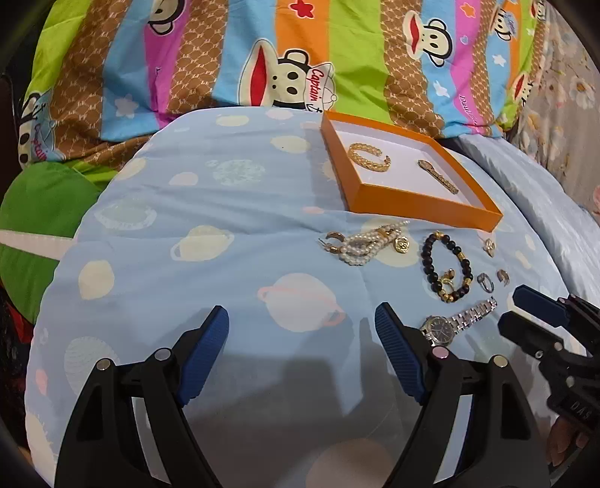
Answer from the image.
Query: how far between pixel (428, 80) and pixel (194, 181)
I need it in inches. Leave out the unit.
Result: 25.8
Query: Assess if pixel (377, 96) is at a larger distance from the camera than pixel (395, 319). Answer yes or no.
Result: Yes.
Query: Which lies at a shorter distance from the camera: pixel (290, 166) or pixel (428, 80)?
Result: pixel (290, 166)
